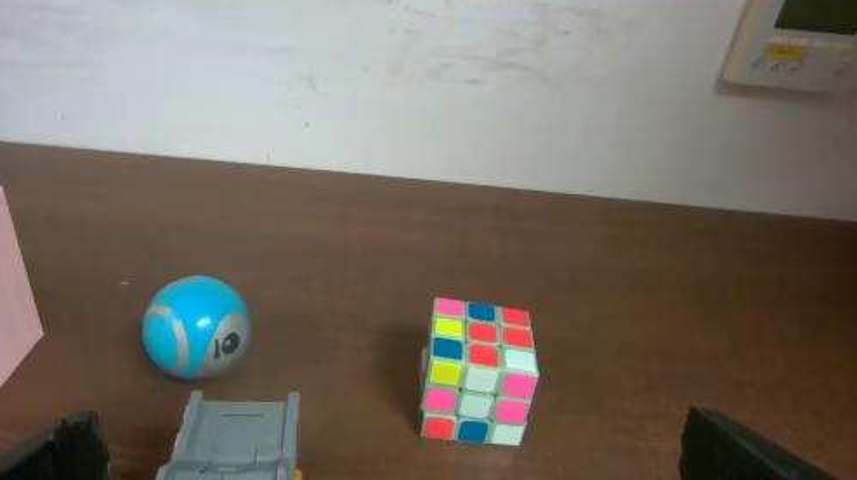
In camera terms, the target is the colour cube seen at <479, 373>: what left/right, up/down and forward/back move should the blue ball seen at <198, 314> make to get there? right 15.0 cm, down 2.7 cm and back 2.1 cm
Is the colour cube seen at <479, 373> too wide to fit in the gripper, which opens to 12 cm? no
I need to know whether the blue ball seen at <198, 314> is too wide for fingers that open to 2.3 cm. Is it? yes
